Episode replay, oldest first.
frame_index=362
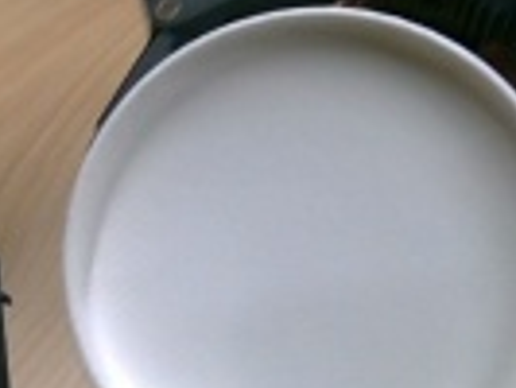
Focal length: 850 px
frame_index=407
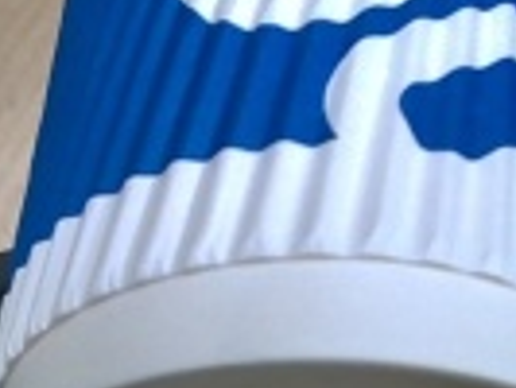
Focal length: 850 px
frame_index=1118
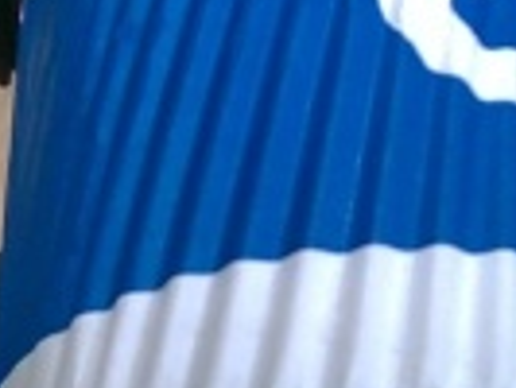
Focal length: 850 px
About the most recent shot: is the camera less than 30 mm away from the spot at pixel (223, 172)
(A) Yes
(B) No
(B)
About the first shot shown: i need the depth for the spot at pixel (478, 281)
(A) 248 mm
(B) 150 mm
(B)
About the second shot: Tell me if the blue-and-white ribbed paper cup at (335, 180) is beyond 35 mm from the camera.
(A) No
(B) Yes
(B)
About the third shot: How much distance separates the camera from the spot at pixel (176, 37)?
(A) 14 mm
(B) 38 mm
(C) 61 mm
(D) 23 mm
(C)
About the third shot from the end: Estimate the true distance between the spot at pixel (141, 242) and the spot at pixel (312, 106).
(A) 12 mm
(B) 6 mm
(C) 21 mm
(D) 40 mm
(D)
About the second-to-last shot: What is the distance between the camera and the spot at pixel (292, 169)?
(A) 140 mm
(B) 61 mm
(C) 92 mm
(B)
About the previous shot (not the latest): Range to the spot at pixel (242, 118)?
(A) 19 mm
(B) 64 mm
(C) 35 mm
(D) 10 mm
(B)
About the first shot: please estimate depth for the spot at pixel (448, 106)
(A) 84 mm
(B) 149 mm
(B)
